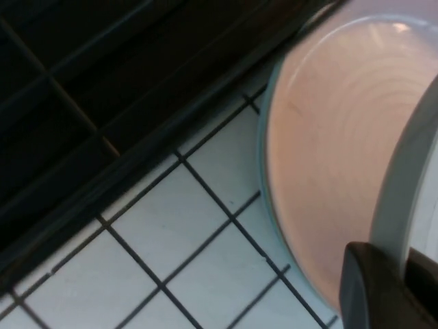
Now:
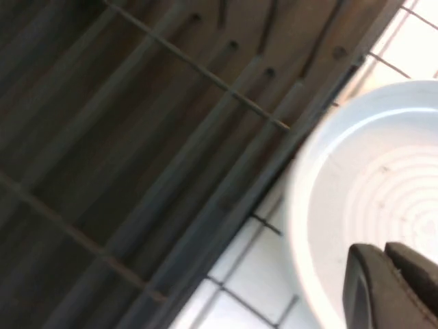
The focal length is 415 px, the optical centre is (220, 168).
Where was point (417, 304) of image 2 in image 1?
on the gripper
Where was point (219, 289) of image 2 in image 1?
[178, 161]
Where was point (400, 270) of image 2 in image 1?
on the gripper
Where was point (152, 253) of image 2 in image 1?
[107, 93]
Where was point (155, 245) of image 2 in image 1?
[112, 84]
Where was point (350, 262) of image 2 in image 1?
on the gripper
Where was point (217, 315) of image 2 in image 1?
[171, 188]
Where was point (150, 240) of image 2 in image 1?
[108, 77]
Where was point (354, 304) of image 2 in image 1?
on the gripper
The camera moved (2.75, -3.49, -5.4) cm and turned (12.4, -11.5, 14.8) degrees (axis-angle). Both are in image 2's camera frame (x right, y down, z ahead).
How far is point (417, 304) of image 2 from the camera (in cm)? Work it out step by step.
Match in image 1: it moves with the camera, so can't triangulate
Depth by eye ≈ 8.3 cm
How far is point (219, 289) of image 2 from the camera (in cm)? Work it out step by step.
Match in image 1: (178, 161)
Lens distortion: small
With the camera's turn undone = (178, 161) rotated by (-12.4, 11.5, -14.8) degrees = (272, 252)
Parallax in x = 272 − 219 = 53 px
Pixels from centre = 272 − 220 = 52 px
Depth = (focal length × move right − pixels from centre × move ahead) / parallax = (415 × 2.75 − 52 × (-5.4)) / 53 = (1141.25 − (-280.8)) / 53 = 1422.05 / 53 = 26.8 cm
